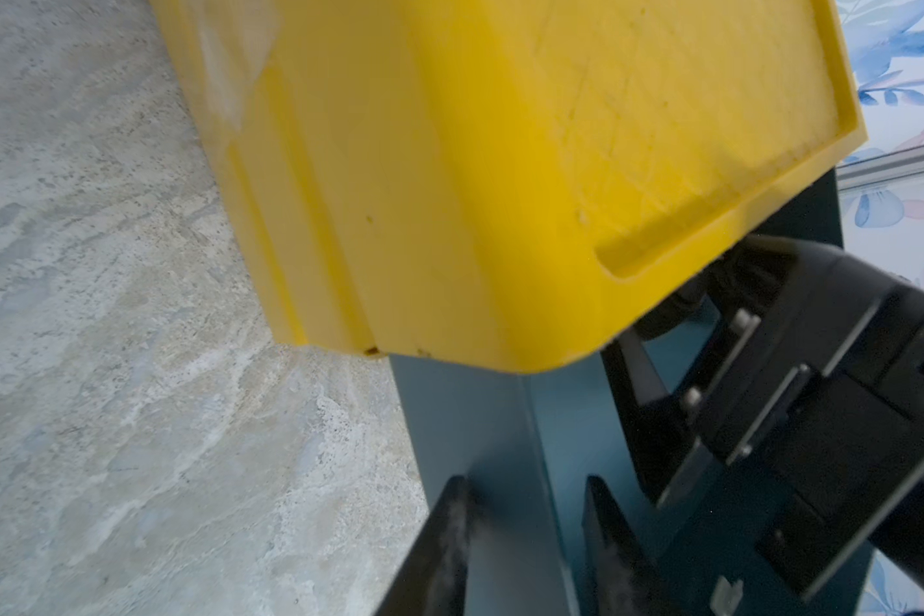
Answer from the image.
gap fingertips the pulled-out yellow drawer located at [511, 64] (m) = 0.082
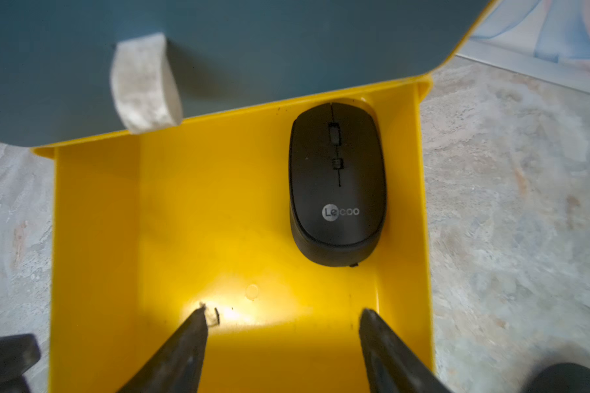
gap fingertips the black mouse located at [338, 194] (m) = 0.072
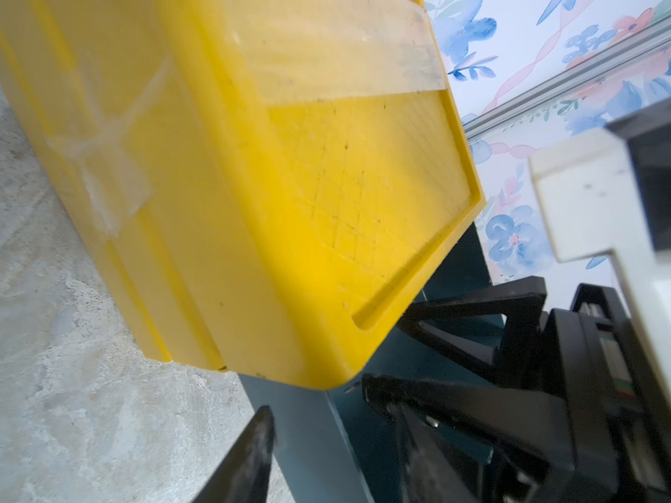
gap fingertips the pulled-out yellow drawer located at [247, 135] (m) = 0.085
